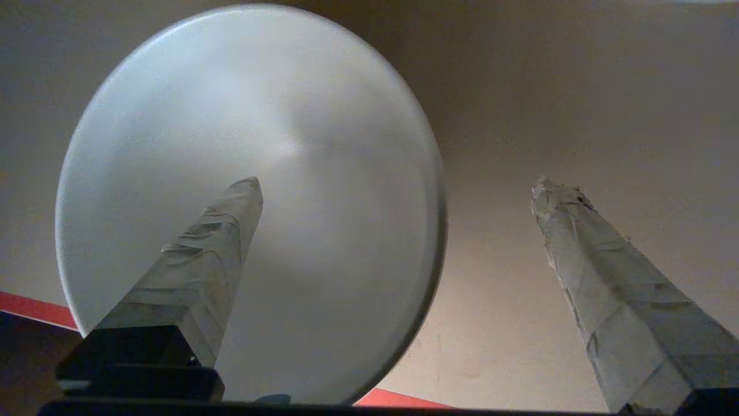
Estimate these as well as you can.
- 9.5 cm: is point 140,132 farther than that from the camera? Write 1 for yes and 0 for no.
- 1
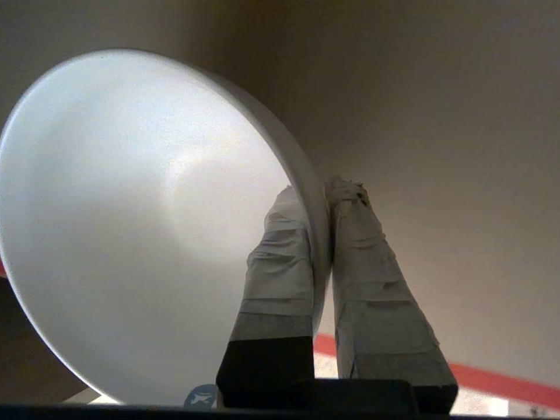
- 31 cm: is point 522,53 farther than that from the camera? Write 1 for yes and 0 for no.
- 0
